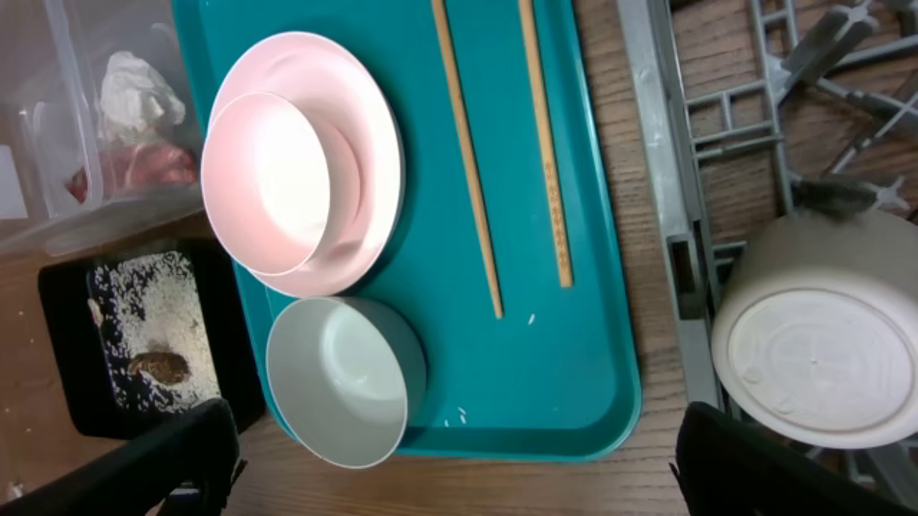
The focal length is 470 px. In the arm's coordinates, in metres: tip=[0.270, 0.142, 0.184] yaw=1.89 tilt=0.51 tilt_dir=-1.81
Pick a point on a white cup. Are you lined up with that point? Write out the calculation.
White cup: at (818, 351)
Spot straight below the gripper: (599, 268)
Offset right in the picture ≈ 0.077 m
Offset up in the picture ≈ 0.001 m
Picture right, in the arm's axes = (cos(yaw), sin(yaw)) = (cos(1.89), sin(1.89)) = (-0.314, 0.949)
Picture up, in the arm's axes = (-sin(yaw), cos(yaw)) = (-0.949, -0.314)
Move = offset right × picture right + offset up × picture up = 0.077 × (-0.314, 0.949) + 0.001 × (-0.949, -0.314) = (-0.025, 0.073) m
New position = tip + move = (0.270, 0.142) + (-0.025, 0.073) = (0.245, 0.215) m
Distance to move = √((-0.025)² + 0.073²) = 0.077 m
Lined up (within 0.02 m)? 0.077 ≥ 0.02, so no
